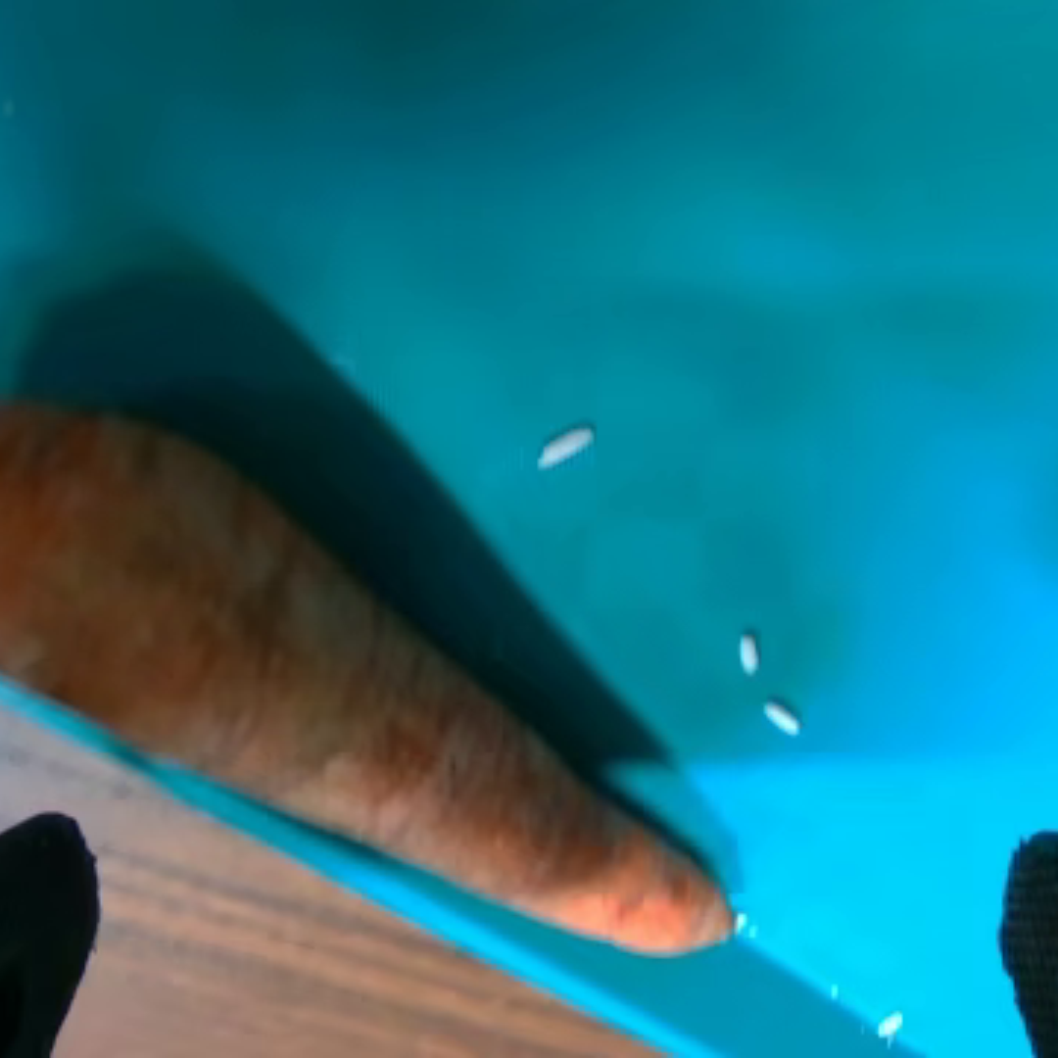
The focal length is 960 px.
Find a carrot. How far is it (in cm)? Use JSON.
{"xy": [69, 542], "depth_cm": 8.0}
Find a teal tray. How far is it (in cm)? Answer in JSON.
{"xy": [991, 283], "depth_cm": 9.5}
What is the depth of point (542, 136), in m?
0.08
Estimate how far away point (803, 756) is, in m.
0.13
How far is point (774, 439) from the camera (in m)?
0.10
